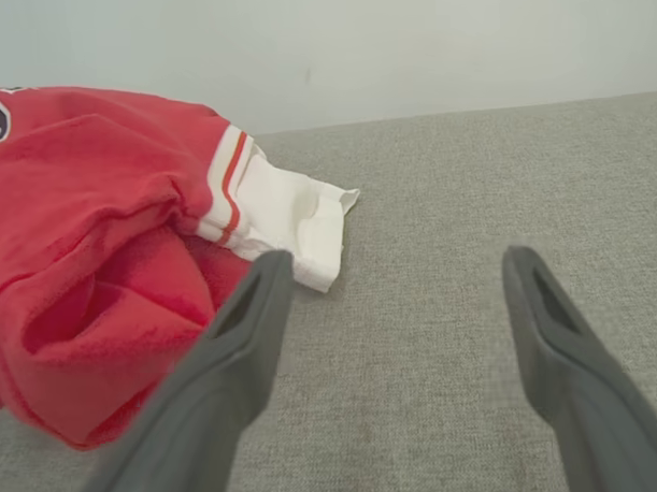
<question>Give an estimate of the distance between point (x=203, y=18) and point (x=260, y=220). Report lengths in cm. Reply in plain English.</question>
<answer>They're about 40.8 centimeters apart.</answer>
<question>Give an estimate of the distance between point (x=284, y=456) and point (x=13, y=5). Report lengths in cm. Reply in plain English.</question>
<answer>They're about 60.5 centimeters apart.</answer>
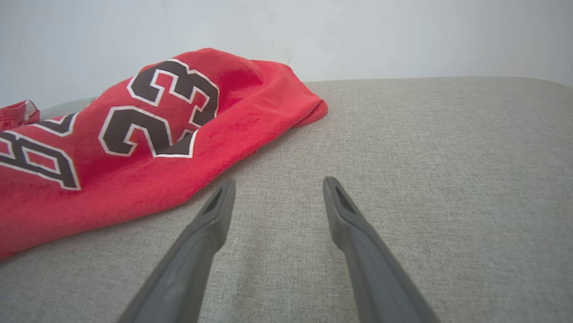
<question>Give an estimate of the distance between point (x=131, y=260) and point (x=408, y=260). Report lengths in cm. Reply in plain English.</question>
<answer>They're about 18.2 centimeters apart.</answer>
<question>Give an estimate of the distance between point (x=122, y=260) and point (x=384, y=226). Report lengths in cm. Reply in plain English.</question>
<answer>They're about 18.2 centimeters apart.</answer>
